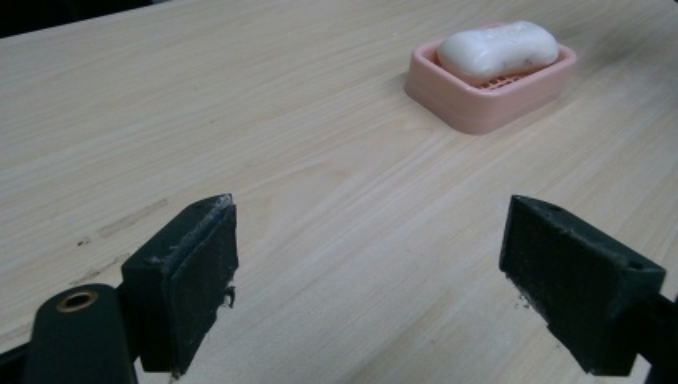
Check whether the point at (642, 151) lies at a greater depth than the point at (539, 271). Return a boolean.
true
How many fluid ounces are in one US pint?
There are 16 US fluid ounces in one US pint.
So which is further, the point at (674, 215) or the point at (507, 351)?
Between the point at (507, 351) and the point at (674, 215), the one that lies farther from the camera is the point at (674, 215).
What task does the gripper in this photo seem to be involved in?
The open gripper seems to be getting ready to handle the soap or the dish it rests in.
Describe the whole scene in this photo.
A white bar of soap rests in a pink dish on a light wood-grain table. Two dark gripper fingers, worn at the edges, are spread apart in the foreground. The table between them is empty.
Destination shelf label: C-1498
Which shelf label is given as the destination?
C-1498
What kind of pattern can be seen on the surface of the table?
A pale wood grain
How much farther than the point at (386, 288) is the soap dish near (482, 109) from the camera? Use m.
From the camera, the soap dish near (482, 109) is more distant than the point at (386, 288) by 0.067 m.
